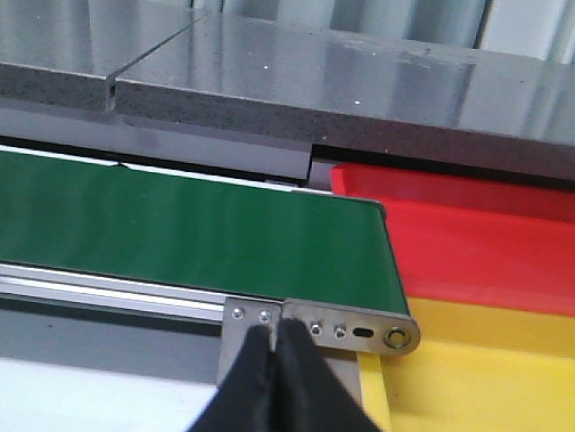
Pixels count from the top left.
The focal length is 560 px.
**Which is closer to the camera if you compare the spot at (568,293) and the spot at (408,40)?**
The spot at (568,293), I think.

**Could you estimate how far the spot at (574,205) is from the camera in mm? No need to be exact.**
The depth is 633 mm.

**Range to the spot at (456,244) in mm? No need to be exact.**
Somewhere near 564 mm.

